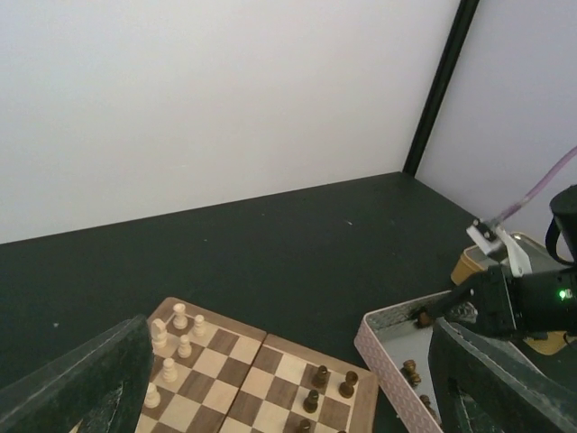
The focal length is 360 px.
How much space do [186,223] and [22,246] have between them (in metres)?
0.256

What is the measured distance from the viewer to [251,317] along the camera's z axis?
49.4 cm

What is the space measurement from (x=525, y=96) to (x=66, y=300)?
903 millimetres

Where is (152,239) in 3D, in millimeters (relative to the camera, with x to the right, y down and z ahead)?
(-236, 35, 607)

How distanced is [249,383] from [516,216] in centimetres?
69.2

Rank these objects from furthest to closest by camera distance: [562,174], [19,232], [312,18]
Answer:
[562,174], [312,18], [19,232]

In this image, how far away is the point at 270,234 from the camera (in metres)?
0.657

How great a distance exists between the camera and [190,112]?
0.609 m

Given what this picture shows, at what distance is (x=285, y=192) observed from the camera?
0.812 meters

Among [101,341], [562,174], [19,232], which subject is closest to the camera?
[101,341]

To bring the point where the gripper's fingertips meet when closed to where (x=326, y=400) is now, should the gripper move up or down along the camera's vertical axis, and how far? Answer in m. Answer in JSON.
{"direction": "down", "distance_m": 0.165}

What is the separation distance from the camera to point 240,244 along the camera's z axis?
62.6 cm

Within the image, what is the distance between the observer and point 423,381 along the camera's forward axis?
0.443 m

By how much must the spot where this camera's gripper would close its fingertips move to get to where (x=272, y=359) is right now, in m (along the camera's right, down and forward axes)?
(-0.021, 0.133, 0.320)

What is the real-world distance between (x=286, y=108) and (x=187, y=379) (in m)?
0.518

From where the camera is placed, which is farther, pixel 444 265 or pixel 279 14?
pixel 444 265

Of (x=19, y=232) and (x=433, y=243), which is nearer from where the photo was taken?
(x=19, y=232)

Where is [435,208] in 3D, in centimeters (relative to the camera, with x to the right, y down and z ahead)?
(33.7, -2.4, 81.7)

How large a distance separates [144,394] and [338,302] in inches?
18.37

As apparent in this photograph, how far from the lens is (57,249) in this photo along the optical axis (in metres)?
0.558

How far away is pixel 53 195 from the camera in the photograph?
1.867ft

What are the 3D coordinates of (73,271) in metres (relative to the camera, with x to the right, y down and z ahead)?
(-0.322, 0.079, 0.522)

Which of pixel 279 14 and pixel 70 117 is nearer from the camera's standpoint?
pixel 70 117

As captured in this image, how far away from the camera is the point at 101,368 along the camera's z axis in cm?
7.1

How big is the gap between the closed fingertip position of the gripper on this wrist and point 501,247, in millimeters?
355

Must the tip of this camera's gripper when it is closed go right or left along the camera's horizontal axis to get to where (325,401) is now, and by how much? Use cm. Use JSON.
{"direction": "right", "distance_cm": 3.8}

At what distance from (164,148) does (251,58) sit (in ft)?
0.719
